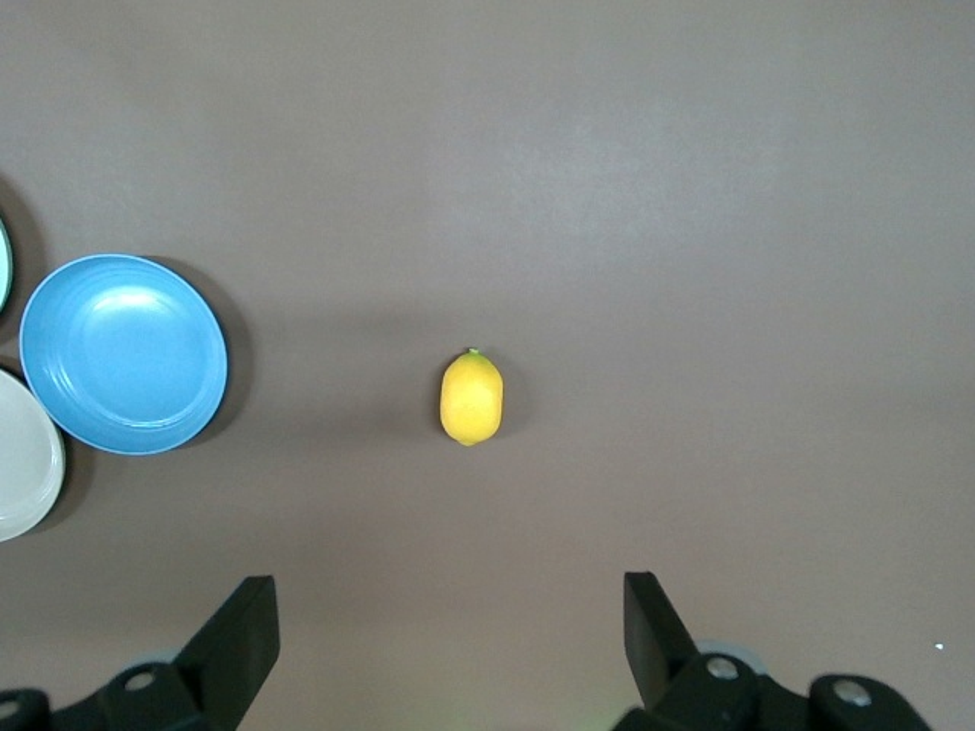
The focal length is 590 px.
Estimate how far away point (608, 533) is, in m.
0.642
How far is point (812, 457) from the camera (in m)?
0.624
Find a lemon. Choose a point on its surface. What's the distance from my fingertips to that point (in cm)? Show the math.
Where the fingertips would meet: at (452, 582), depth: about 16.4 cm
Lemon: at (473, 392), depth: about 54.2 cm
Forward = object depth - fingertip depth = 54.2 - 16.4 = 37.8 cm
Right of the fingertips: about -0.6 cm
Down from the fingertips: about -3.8 cm
Total distance = sqrt(forward^2 + right^2 + down^2) = sqrt(37.8^2 + (-0.6)^2 + (-3.8)^2) = 38.0 cm
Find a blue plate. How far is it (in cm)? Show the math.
Pixel: (124, 349)
Edge pixels: (22, 354), (226, 354)
Apparent size = 226 - 22 = 204 px
Actual size: about 19.5 cm
Distance from the camera = focal length * actual size / apparent size = 590 * 19.5 / 204 = 56.4 cm
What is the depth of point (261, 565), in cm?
65.1
